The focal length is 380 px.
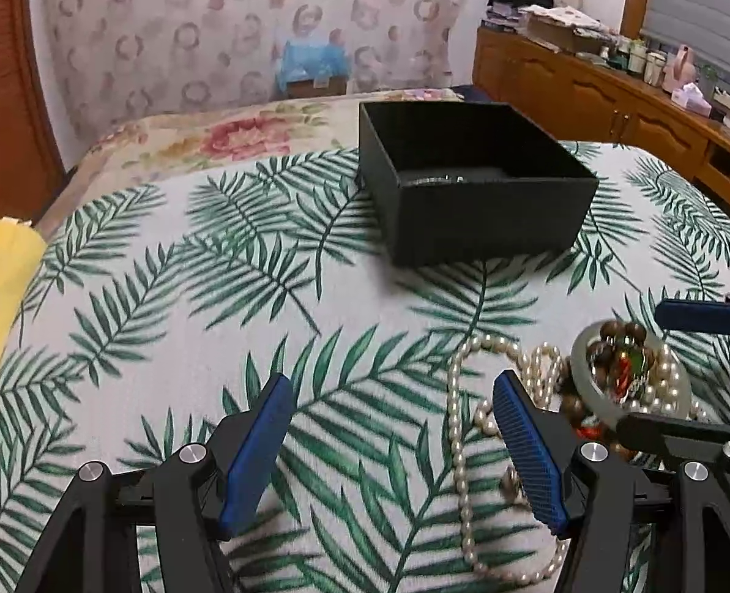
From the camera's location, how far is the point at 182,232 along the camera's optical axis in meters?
0.240

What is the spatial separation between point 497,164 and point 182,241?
259 millimetres

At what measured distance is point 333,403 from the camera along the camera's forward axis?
0.158 metres

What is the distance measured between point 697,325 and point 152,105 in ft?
7.235

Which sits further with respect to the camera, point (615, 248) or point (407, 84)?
point (407, 84)

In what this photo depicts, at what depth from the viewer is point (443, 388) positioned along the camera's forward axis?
0.533 ft

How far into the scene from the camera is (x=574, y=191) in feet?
0.621

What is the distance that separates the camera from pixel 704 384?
14.9 centimetres

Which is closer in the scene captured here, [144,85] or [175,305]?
[175,305]

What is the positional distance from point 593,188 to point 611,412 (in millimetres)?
134

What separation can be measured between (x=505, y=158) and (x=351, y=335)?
0.694 ft

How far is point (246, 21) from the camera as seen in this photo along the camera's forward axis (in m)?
1.452

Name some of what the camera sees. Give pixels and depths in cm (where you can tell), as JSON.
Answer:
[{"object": "black open box", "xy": [487, 215], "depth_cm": 19.3}, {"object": "leaf-print cloth", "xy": [199, 295], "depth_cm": 20.1}, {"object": "bangle", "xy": [580, 365]}, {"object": "pearl necklace", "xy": [459, 454]}, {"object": "wooden sideboard", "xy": [609, 93], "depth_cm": 110.6}]

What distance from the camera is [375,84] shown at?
1.872m

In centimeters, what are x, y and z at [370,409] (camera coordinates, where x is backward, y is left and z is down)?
(-15.6, -0.2, 4.8)

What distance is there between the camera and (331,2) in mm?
1504

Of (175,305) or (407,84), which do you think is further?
(407,84)

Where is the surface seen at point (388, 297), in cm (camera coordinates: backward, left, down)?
(-20.0, -1.3, 0.1)
